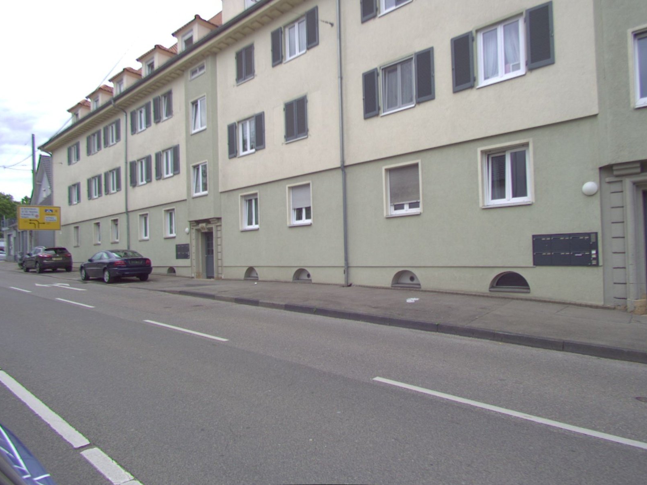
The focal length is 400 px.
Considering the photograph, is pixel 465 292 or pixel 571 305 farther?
pixel 465 292

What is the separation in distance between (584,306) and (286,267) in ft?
30.6

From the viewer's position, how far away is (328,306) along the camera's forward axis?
31.8 ft

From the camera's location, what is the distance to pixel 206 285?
56.8 feet

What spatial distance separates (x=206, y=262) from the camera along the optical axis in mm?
18829

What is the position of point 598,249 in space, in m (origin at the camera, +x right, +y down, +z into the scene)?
(5.77, 0.14, 8.40)

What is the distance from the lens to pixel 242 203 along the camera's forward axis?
16.6 metres

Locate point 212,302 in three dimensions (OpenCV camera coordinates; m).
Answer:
(-3.25, 1.71, 11.87)

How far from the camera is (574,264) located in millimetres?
8672

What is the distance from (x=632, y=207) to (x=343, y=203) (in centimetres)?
732

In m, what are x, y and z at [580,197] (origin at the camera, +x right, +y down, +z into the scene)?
(5.55, -0.96, 8.64)

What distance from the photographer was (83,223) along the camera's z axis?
1104 inches

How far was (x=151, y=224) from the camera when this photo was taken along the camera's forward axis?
21.7m

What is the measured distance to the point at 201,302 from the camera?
12.3 m

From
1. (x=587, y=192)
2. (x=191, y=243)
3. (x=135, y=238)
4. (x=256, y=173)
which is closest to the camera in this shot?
(x=587, y=192)

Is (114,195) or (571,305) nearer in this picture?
(571,305)

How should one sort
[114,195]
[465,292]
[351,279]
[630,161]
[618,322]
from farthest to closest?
[114,195] → [351,279] → [465,292] → [630,161] → [618,322]

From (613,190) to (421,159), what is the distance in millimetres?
4504

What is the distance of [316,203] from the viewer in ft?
45.1

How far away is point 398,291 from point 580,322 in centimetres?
502

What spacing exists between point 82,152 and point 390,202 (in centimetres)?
2530

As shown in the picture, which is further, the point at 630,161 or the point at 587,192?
the point at 587,192

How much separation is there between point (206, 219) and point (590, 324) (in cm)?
1472
